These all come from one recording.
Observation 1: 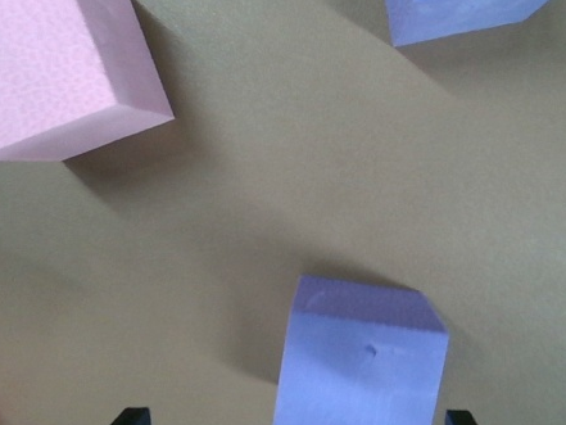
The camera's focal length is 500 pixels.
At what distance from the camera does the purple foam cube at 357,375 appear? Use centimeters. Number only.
17.8
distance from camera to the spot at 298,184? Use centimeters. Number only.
23.7
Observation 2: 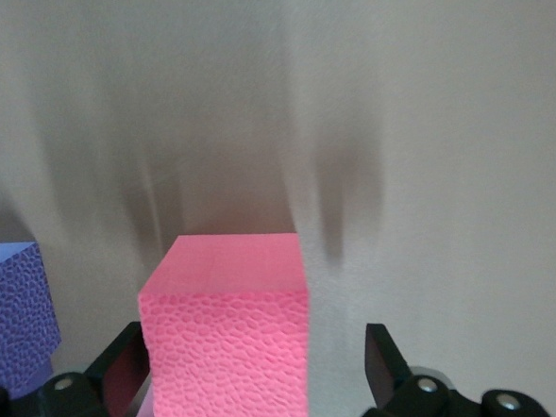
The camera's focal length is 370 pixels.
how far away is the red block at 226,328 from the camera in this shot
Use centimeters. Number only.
12.5
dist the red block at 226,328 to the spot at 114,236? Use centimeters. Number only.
9.2
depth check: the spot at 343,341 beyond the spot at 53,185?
Yes.
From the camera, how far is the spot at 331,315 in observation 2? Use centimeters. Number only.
19.9
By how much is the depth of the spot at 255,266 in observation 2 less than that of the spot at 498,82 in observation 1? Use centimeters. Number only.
7.9
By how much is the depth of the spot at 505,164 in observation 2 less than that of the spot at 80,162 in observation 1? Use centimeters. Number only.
6.9
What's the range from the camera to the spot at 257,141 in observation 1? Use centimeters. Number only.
23.7
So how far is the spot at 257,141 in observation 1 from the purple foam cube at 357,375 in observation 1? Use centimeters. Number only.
11.6
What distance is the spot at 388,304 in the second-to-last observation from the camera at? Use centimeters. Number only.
20.3
